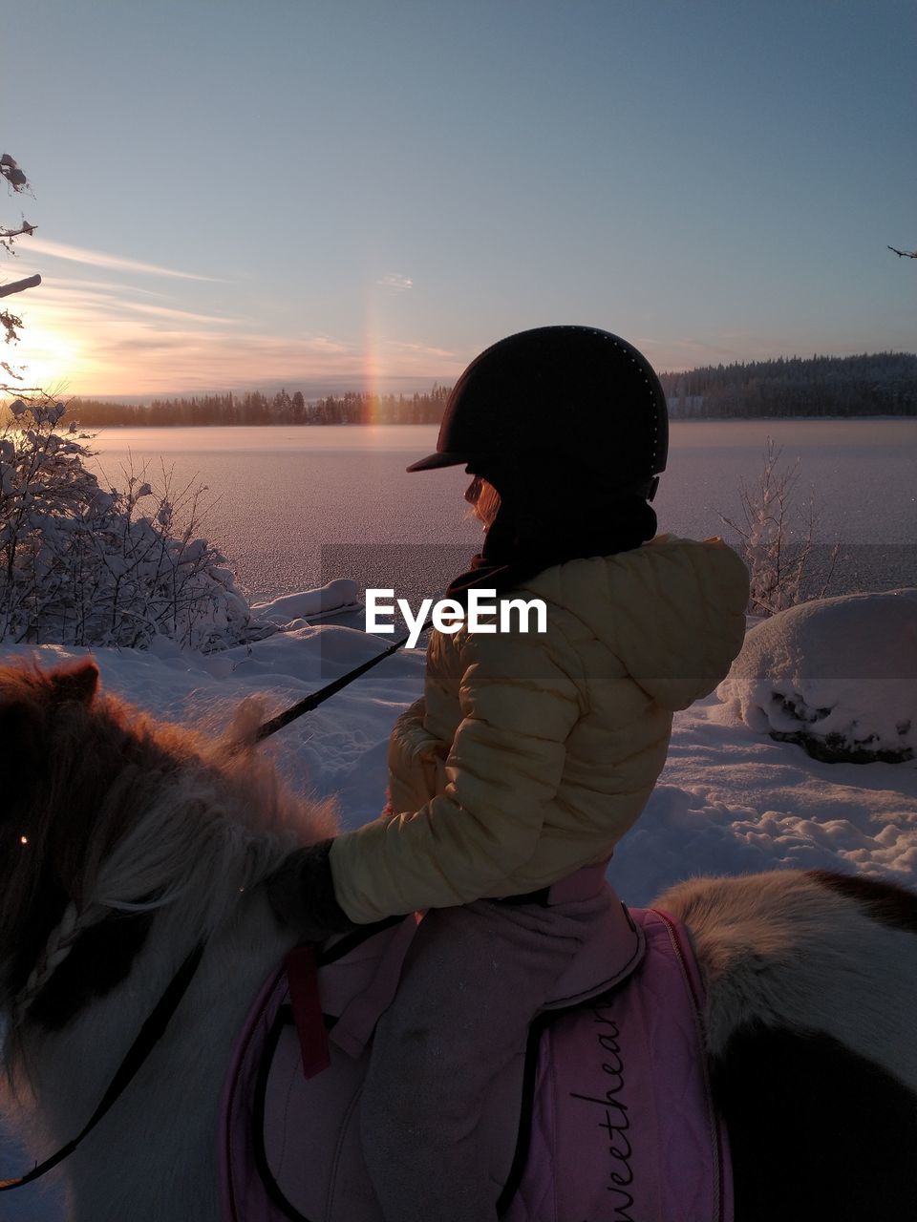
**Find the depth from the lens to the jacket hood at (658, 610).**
89.2 centimetres from the camera.

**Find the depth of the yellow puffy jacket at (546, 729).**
86.0 centimetres from the camera.

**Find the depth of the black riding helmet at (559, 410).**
96.6 centimetres from the camera.

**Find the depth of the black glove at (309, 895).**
87.9 centimetres from the camera.

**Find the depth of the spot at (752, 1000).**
88.0 centimetres from the camera.

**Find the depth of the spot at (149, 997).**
88.6 centimetres from the camera.

